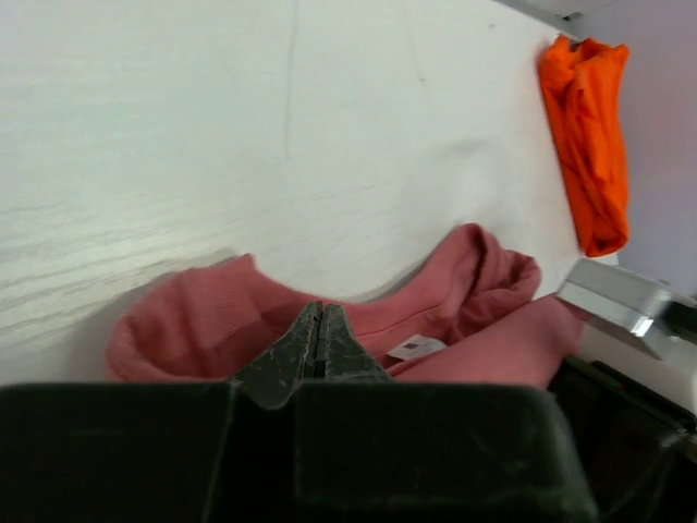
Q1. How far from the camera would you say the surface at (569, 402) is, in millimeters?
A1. The z-distance from the camera to the surface at (569, 402) is 214 millimeters.

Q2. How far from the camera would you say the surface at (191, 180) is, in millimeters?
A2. The z-distance from the camera to the surface at (191, 180) is 131 millimeters.

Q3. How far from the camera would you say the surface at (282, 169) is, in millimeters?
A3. The z-distance from the camera to the surface at (282, 169) is 159 millimeters.

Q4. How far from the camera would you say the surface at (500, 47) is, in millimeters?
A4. The z-distance from the camera to the surface at (500, 47) is 333 millimeters.

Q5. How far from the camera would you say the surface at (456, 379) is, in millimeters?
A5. The z-distance from the camera to the surface at (456, 379) is 180 millimeters.

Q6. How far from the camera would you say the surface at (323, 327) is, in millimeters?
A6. The z-distance from the camera to the surface at (323, 327) is 118 millimeters.

